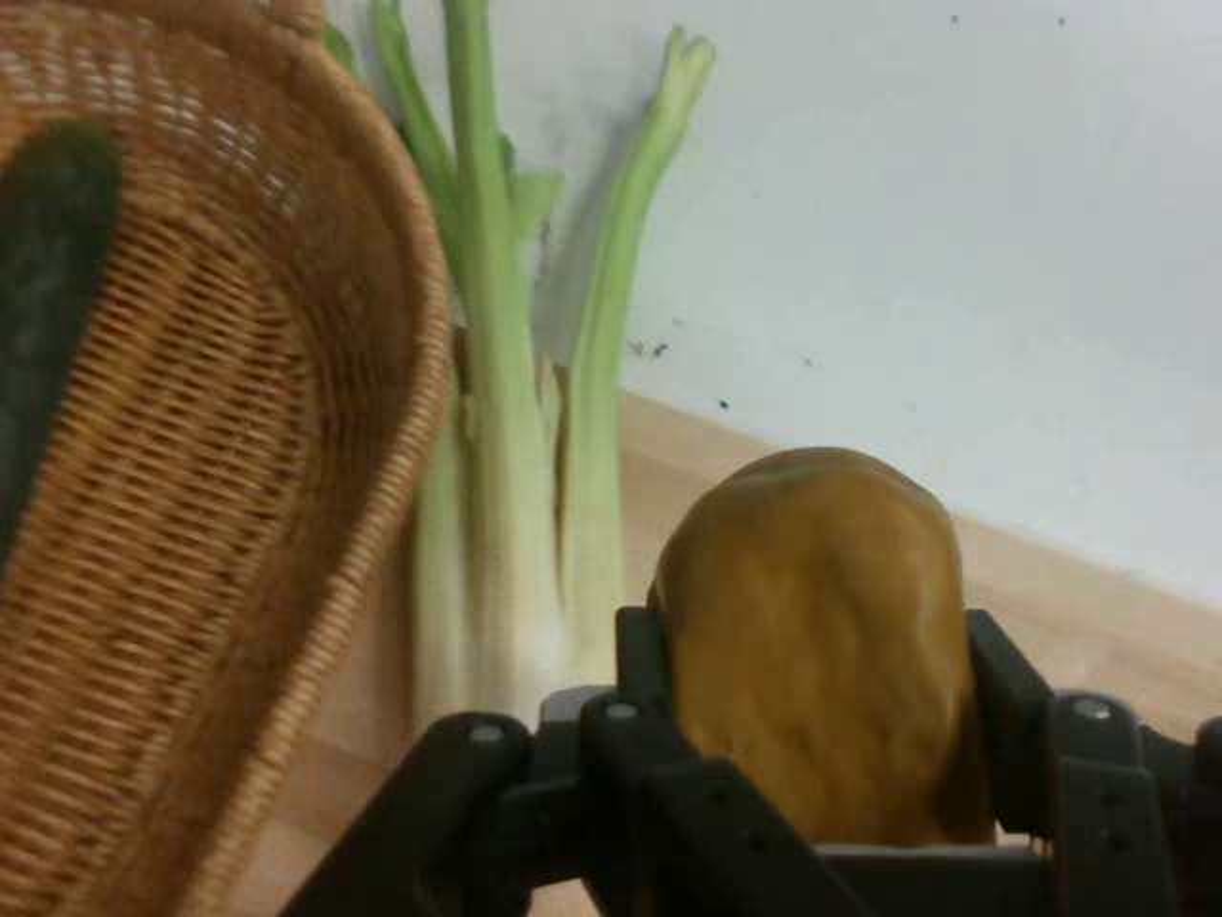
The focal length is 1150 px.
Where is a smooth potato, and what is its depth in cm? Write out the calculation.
Position in the image: (820, 640)
Edge pixels: (672, 672), (967, 636)
Size in the image = sqrt((967 - 672)^2 + (672 - 636)^2) = 297 px
Physical size: about 4.0 cm
Distance = focal length * physical size / size in the image = 1150 * 4.0 / 297 = 15.5 cm
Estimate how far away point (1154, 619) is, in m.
0.37
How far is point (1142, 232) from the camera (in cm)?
42.9
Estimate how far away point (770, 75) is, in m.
0.44
